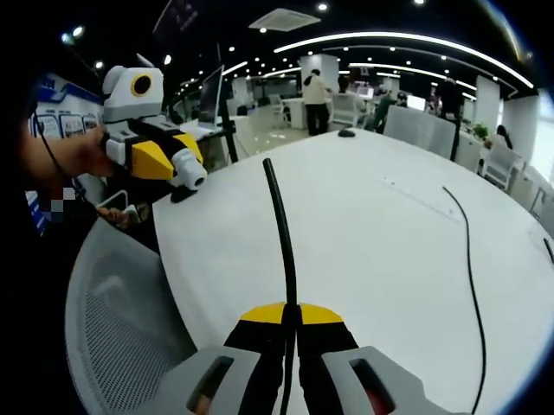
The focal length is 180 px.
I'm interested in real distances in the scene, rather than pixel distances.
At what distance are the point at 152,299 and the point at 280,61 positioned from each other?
671.8 cm

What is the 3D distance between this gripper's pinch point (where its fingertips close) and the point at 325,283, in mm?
156

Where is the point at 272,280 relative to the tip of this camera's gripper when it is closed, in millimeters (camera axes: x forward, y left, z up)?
(152, 24, -42)

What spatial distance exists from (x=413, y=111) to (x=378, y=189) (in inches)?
32.26

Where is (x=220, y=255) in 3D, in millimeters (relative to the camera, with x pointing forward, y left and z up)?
(324, 121, -76)

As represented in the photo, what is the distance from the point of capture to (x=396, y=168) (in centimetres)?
56.6

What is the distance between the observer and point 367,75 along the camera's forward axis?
94.46 inches

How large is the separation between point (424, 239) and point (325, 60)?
20.329 ft

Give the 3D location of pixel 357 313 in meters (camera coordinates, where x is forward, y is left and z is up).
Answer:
(0.217, -0.103, -0.138)

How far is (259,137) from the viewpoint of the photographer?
3.806m

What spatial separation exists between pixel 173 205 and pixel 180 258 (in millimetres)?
238

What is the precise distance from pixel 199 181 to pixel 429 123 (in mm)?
1197

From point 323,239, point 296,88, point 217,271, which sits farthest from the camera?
point 296,88

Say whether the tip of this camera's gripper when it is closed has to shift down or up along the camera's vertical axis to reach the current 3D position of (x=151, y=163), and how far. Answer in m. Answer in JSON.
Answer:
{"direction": "up", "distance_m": 0.101}

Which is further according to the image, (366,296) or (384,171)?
(384,171)

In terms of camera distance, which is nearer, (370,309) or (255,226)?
(370,309)

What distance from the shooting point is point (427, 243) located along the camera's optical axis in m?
0.291

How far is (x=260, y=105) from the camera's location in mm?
5003

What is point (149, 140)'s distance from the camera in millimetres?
116

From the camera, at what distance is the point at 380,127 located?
2190 mm

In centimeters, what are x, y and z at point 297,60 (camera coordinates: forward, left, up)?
(444.1, -41.2, 507.4)

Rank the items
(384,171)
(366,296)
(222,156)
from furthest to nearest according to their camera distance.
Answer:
(222,156)
(384,171)
(366,296)

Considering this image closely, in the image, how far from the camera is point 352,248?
312 millimetres

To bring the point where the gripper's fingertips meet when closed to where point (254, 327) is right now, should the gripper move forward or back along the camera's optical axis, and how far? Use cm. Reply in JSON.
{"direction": "back", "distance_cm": 5.4}

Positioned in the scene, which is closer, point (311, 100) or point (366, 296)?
point (366, 296)

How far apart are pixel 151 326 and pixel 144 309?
0.033m

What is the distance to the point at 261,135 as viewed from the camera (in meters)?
3.915
